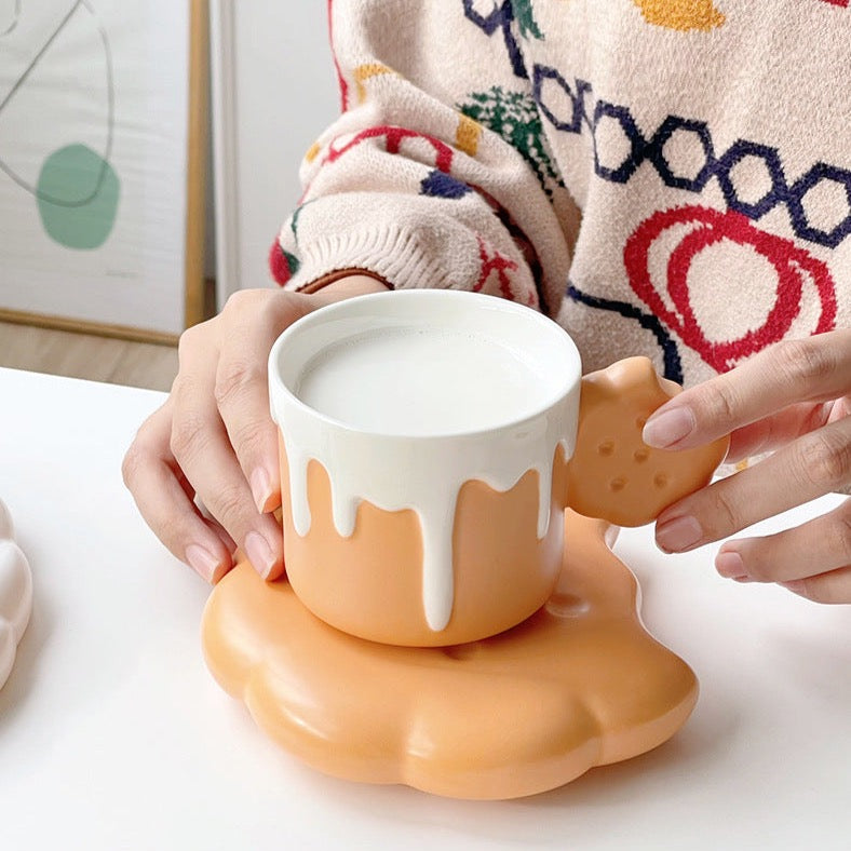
From the camera's viewpoint, the farther of the spot at pixel column 737, row 121 and the cloud-shaped coaster at pixel column 457, row 689 is the spot at pixel column 737, row 121.
Measured from the camera, the ceramic mug at pixel column 447, row 461 is 43.5 centimetres away.
For the spot at pixel column 245, row 414 versus the spot at pixel column 675, row 201, the deeper object is the spot at pixel column 675, row 201.
